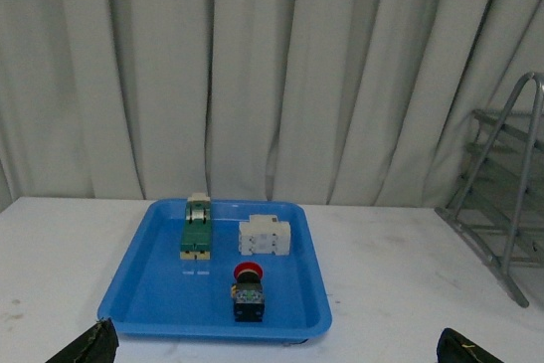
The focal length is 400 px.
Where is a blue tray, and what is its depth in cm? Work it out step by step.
Position in the image: (160, 294)
Opposite edges: (120, 265), (319, 274)
Span in pixels = sqrt((319 - 120)**2 + (274 - 265)**2) = 199 px
True span ~ 26.0 cm
Distance = focal length * true span / span in pixels = 400 * 26.0 / 199 = 52.3 cm
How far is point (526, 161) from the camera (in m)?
0.510
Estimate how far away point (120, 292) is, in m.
0.481
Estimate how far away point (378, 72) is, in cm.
61.7
